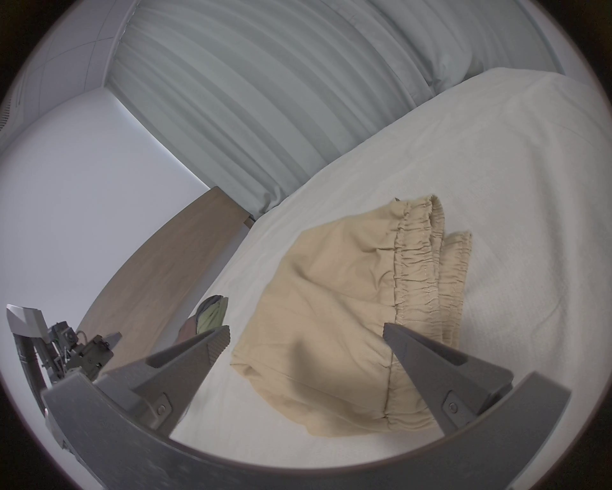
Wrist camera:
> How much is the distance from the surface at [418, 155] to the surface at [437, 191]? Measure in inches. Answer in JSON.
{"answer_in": 6.2}
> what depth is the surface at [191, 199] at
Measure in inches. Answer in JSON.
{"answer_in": 43.5}
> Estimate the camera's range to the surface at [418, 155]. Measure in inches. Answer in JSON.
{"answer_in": 10.6}
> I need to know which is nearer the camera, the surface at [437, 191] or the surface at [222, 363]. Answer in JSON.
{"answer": "surface at [437, 191]"}
